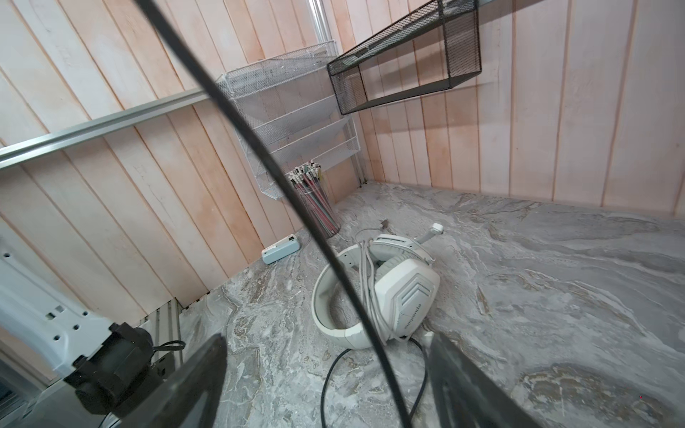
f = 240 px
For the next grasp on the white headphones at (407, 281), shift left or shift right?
Right.

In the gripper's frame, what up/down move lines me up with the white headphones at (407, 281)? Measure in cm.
Down by 13.0cm.

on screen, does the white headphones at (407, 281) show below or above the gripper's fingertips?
Above.

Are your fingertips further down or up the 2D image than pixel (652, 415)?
Up.

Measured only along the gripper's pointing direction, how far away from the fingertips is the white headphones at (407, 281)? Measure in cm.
17.4cm.

